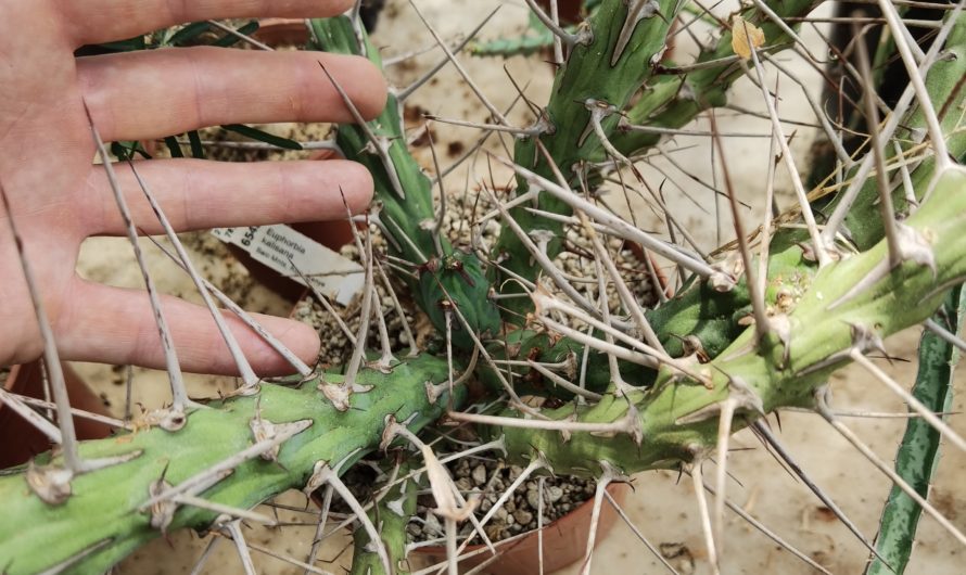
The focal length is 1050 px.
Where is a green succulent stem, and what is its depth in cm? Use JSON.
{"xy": [409, 205], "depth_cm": 31.6}
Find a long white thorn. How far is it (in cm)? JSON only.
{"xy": [150, 282], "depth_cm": 23.4}
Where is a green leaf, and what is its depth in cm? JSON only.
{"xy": [263, 136], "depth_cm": 31.8}
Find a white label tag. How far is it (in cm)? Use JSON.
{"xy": [299, 258], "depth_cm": 37.6}
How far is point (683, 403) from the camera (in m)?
0.21
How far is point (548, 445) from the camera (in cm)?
25.8
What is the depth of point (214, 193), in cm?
31.4
